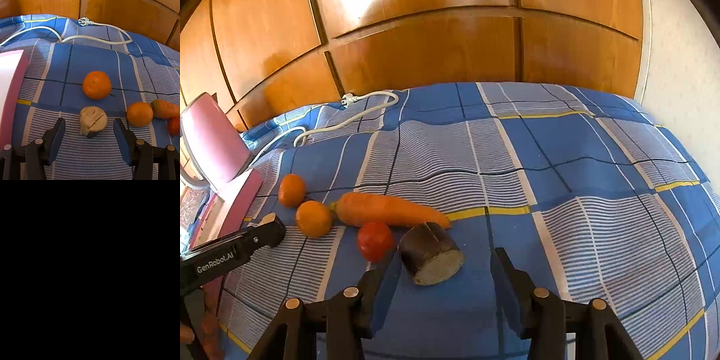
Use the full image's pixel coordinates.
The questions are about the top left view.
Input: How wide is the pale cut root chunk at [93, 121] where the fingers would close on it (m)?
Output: 0.031m
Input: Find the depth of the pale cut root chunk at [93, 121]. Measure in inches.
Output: 4.4in
